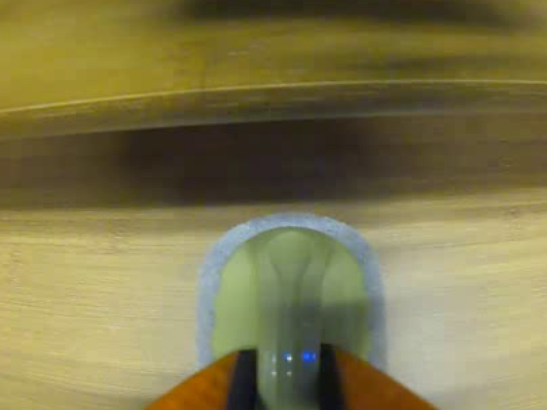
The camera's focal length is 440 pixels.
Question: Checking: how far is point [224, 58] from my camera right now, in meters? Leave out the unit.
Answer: 0.094

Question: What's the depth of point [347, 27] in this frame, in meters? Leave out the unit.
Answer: 0.095

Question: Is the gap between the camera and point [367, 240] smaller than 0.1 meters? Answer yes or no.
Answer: no

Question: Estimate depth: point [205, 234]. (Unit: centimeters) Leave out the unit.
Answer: 20.8

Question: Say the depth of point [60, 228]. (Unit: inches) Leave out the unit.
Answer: 8.5

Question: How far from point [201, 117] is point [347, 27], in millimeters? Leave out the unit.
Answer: 42

